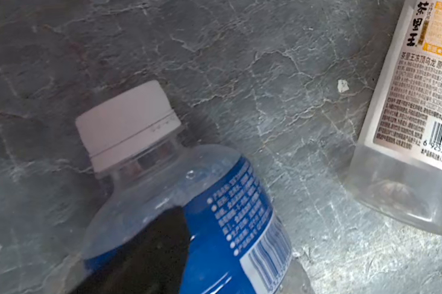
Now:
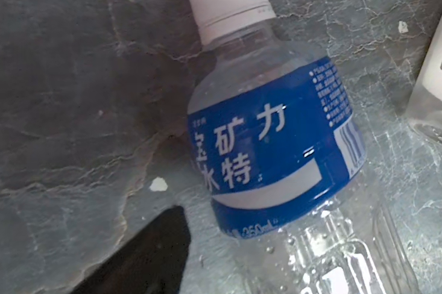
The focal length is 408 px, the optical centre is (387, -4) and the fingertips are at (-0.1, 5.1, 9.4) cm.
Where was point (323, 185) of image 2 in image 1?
out of view
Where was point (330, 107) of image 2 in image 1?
[235, 232]
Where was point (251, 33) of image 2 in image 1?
[149, 153]
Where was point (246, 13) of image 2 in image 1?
[139, 135]
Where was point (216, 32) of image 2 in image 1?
[107, 161]
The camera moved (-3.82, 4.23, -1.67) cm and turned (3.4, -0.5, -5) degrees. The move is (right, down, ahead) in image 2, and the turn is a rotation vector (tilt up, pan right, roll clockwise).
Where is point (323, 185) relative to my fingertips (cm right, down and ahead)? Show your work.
Match in image 1: out of view, so can't triangulate
Depth by eye ≈ 14.7 cm
Right of the camera ≈ -2.3 cm
Down from the camera ≈ 6.4 cm
From the fingertips = (right, down, depth) − fingertips = (-2.3, 6.4, 14.7) − (-0.1, 5.1, 9.4) = (-2.2, 1.3, 5.3) cm
Between the fingers? no
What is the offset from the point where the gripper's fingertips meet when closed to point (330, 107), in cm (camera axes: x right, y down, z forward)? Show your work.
Match in image 1: (235, 232)
Lens distortion: small
With the camera's turn undone = (235, 232) rotated by (-3.4, 0.5, 5) degrees = (212, 250)
Disparity in y = 250 − 107 = 143 px
Pixels from centre = 250 − (-4) = 254 px
Depth = (focal length × move down − pixels from centre × move ahead) / disparity = (408 × 4.23 − 254 × (-1.67)) / 143 = (1725.84 − (-424.18)) / 143 = 2150.02 / 143 = 15.0 cm
Right of the camera ≈ -2.1 cm
Down from the camera ≈ 3.8 cm
From the fingertips = (right, down, depth) − fingertips = (-2.1, 3.8, 15.0) − (-0.1, 5.1, 9.4) = (-2.0, -1.3, 5.6) cm
Between the fingers? no
